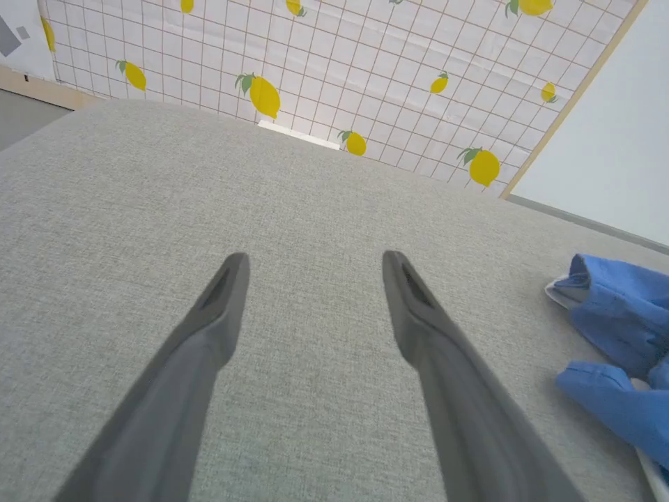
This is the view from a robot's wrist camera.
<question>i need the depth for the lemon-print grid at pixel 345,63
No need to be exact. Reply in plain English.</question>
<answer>Depth: 75 cm.</answer>
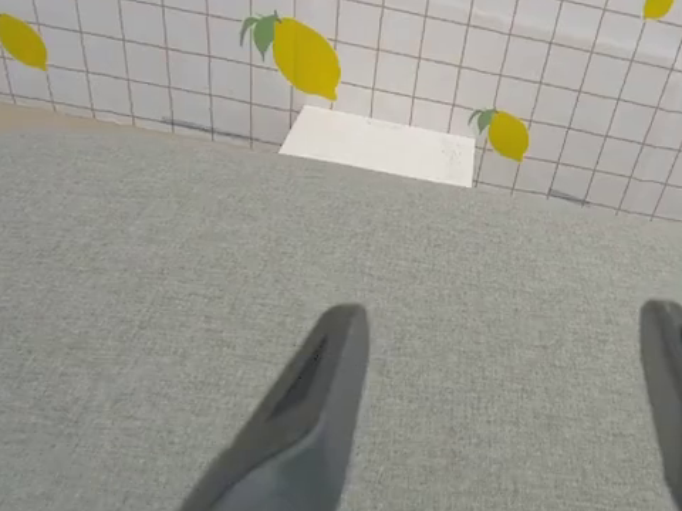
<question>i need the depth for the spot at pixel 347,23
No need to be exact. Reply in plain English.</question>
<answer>Depth: 80 cm.</answer>
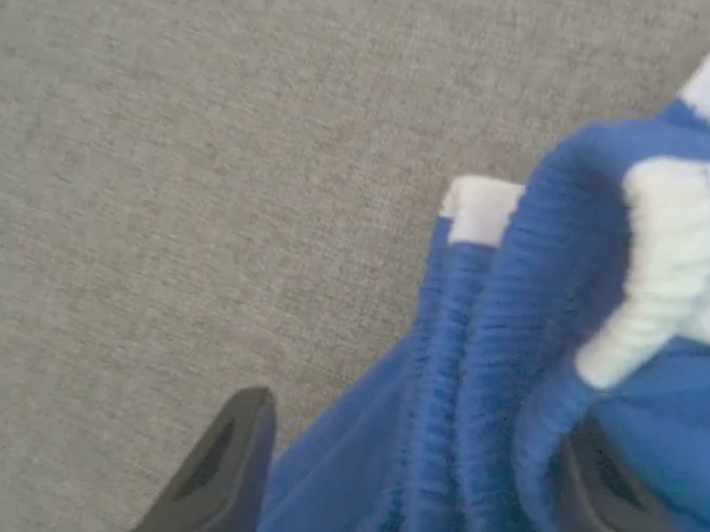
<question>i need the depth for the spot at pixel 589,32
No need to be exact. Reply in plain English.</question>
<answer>Depth: 14 cm.</answer>
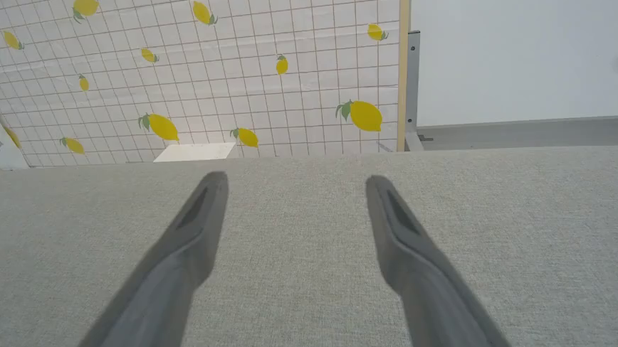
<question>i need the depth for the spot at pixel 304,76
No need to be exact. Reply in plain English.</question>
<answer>Depth: 87 cm.</answer>
